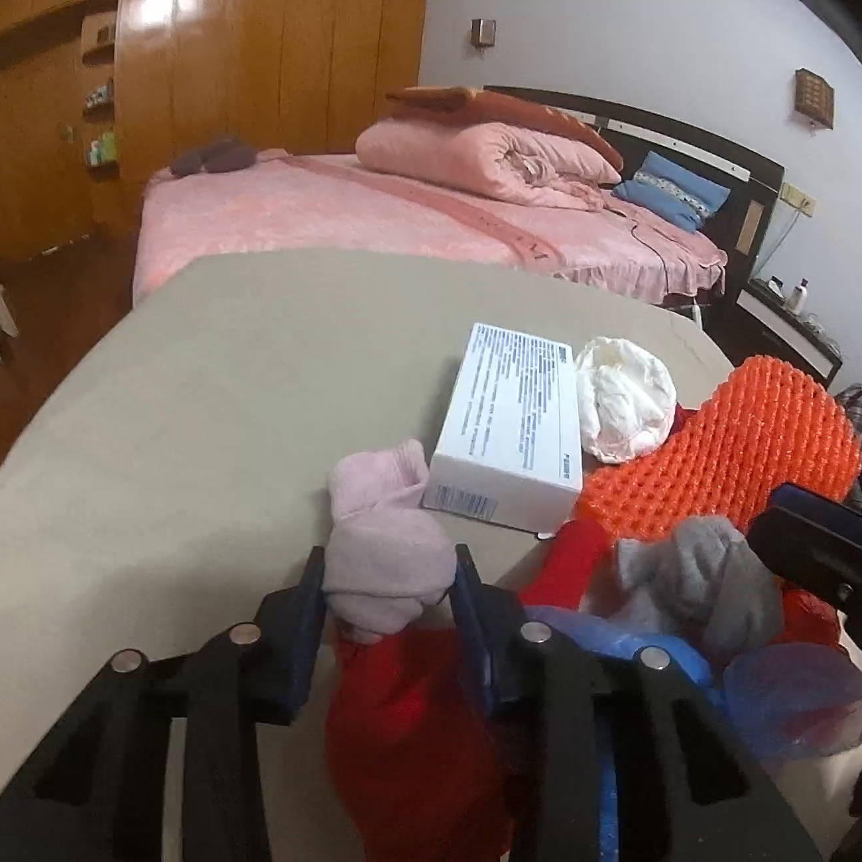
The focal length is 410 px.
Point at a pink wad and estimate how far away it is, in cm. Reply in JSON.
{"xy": [386, 564], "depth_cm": 10.1}
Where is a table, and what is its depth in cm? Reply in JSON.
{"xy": [190, 412], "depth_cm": 18.9}
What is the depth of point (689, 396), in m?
0.24
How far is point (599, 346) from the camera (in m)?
0.17
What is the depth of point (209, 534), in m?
0.14
